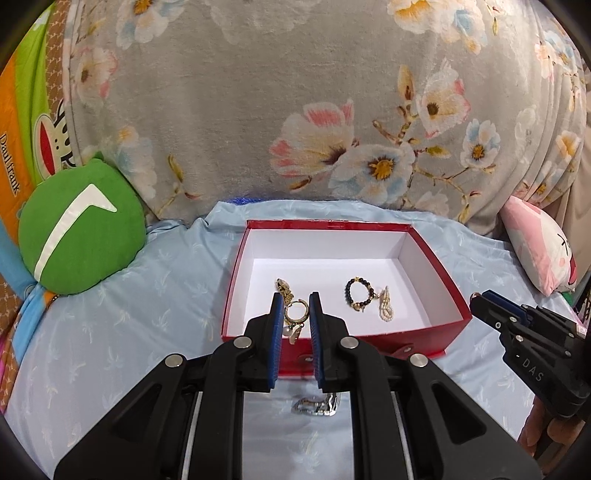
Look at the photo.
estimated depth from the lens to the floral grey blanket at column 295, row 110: 0.391m.
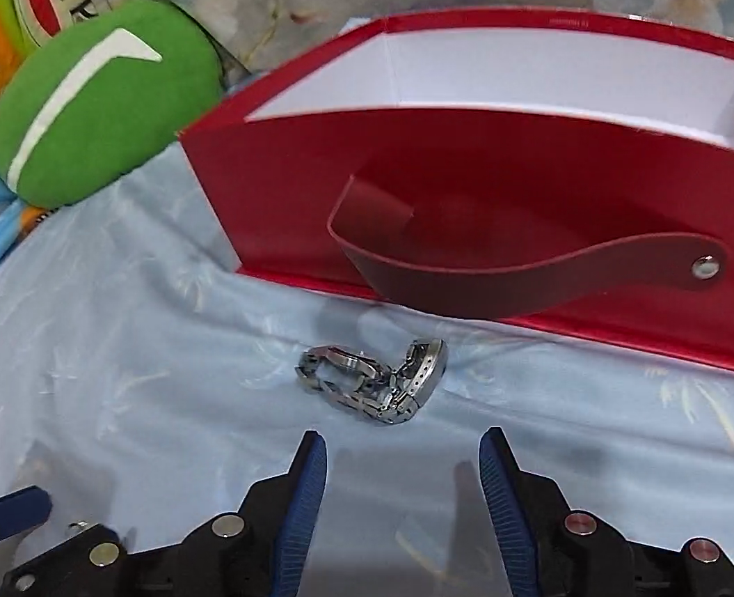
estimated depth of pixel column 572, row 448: 0.127m.
